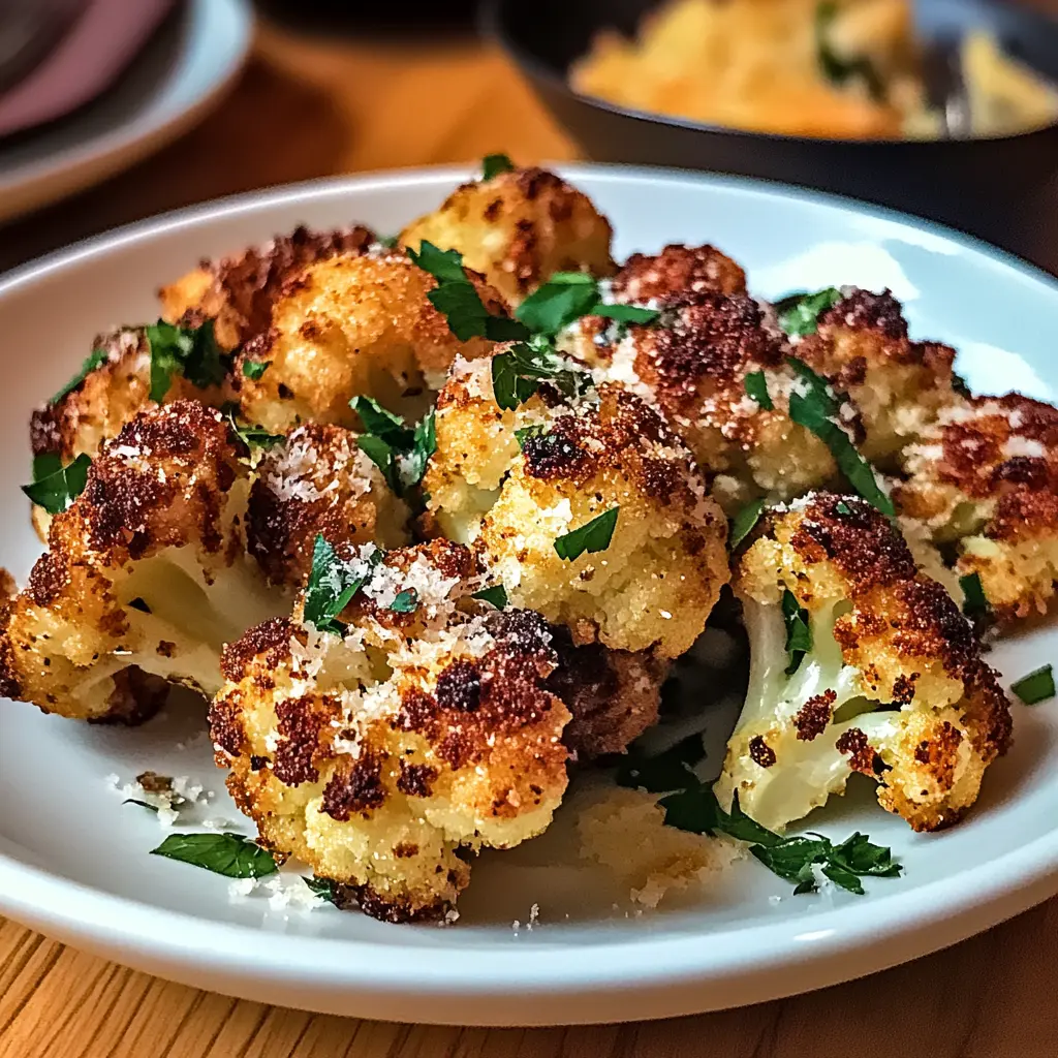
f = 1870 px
> Length of the straight line joining the parsley flake seen at (778, 846) and the golden brown cauliflower floret seen at (395, 735)? (in centimetres) Reply in plain English.
5.6 cm or so.
> Length of the straight line joining the spot at (739, 545) and the spot at (428, 592)? (in centimetres) Reply in plain English.
5.2 cm or so.
> Length of the straight line joining the spot at (872, 352) and the spot at (969, 888)? (in centimetres) Reply in plain English.
10.3 cm or so.
> Camera-to-spot at (428, 592) range? (in centimetres) Reply in plain English.
26.0 cm or so.
